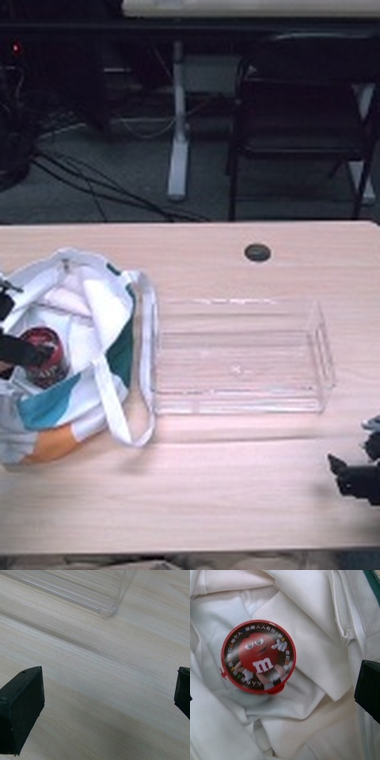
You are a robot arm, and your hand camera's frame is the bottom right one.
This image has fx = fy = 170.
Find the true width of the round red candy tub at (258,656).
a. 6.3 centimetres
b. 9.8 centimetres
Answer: a
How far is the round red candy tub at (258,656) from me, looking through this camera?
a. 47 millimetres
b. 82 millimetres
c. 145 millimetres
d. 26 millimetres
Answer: c
